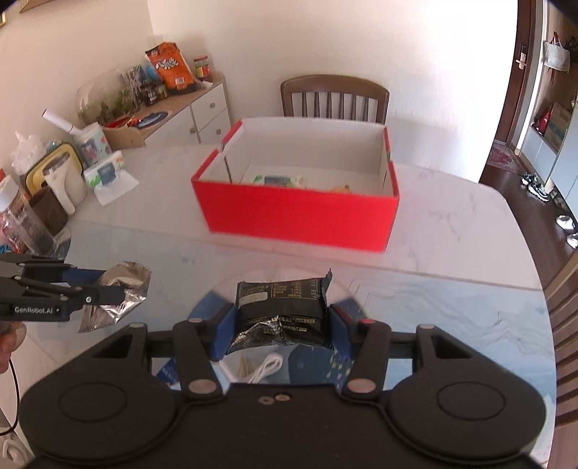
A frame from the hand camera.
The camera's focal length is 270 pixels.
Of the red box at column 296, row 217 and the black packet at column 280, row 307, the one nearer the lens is the black packet.
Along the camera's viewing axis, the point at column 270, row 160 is 53.8 cm out.
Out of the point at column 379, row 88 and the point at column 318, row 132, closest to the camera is the point at column 318, row 132.
